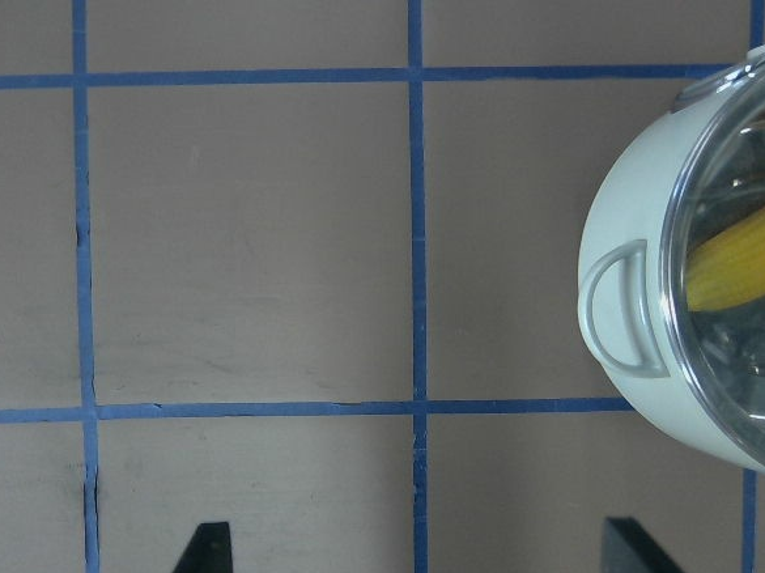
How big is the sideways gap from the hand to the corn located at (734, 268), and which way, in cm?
right 20.1

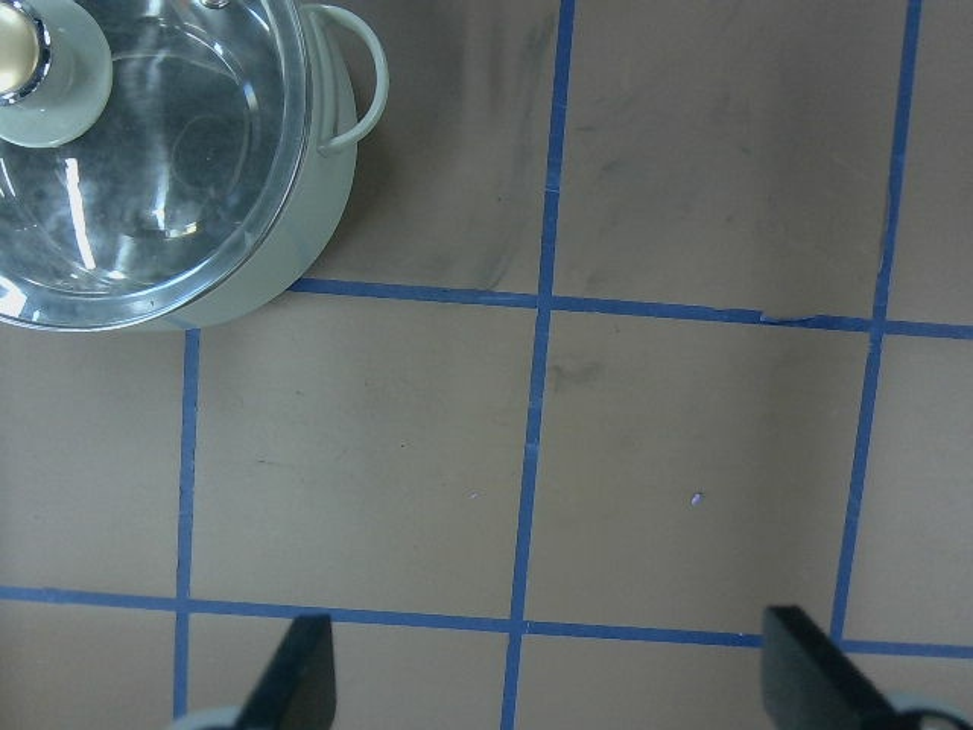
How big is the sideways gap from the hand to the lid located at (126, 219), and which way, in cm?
left 20.8

